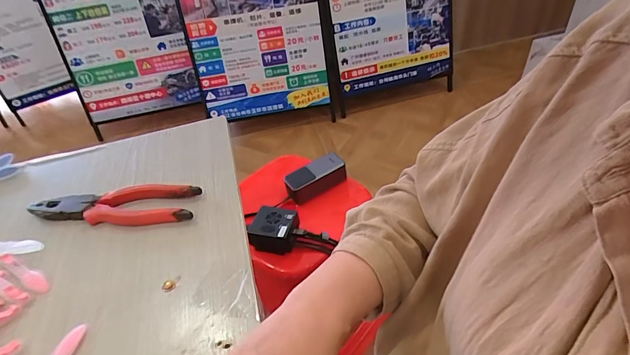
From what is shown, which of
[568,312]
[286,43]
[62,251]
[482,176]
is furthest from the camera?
[286,43]

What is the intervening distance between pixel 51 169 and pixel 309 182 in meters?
0.42

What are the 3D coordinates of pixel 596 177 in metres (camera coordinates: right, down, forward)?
(0.125, 0.000, 0.167)

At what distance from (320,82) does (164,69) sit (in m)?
0.81

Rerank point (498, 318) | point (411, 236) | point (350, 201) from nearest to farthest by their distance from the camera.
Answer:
point (498, 318), point (411, 236), point (350, 201)

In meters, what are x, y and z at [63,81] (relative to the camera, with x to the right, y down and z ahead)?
(-1.484, -0.568, 2.221)

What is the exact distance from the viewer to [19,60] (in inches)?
83.78

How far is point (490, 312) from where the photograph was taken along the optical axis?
211mm

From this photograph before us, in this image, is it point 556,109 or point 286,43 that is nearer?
point 556,109

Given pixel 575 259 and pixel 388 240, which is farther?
pixel 388 240

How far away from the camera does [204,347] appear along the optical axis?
0.954 feet

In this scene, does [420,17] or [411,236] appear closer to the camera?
[411,236]

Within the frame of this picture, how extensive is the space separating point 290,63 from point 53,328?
1.50 metres

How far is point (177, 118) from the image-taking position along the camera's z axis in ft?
6.74

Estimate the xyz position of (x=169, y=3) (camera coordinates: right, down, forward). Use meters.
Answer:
(-0.716, -0.855, 1.848)

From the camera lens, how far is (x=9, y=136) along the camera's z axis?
7.024 feet

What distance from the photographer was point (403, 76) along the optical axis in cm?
186.8

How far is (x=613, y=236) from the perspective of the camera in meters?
0.16

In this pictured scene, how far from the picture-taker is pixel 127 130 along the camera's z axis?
2019mm

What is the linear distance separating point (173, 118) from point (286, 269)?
5.318 ft

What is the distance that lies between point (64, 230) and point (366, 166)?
1.26 metres

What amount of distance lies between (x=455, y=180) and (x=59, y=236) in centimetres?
40.1

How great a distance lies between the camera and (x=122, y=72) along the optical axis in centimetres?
187.1
